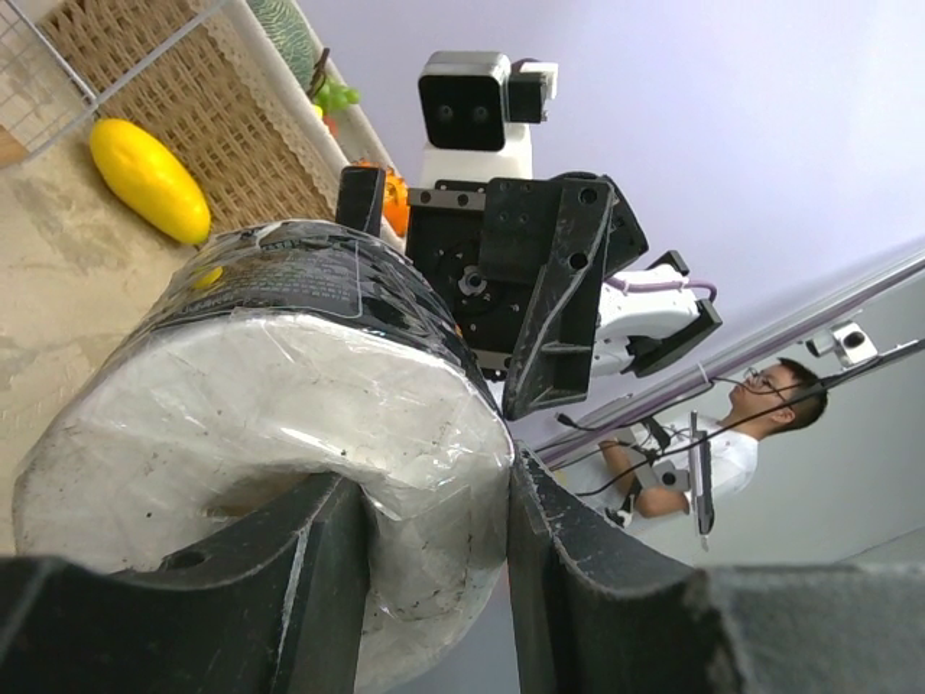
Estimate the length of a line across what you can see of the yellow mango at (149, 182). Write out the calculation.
Actual span ≈ 6.1 cm
Edge pixels: (127, 205), (176, 156)
Span in pixels = √((176 - 127)² + (205 - 156)²) = 69 px
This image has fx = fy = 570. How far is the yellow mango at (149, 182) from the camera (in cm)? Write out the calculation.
Depth = focal length · actual span / span in pixels = 570 · 6.1 / 69 = 50.4 cm
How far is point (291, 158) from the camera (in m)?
0.527
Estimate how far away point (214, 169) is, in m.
0.534
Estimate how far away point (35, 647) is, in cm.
3.2
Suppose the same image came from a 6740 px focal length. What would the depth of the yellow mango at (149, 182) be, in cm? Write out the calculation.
Depth = focal length · actual span / span in pixels = 6740 · 6.1 / 69 = 595.9 cm
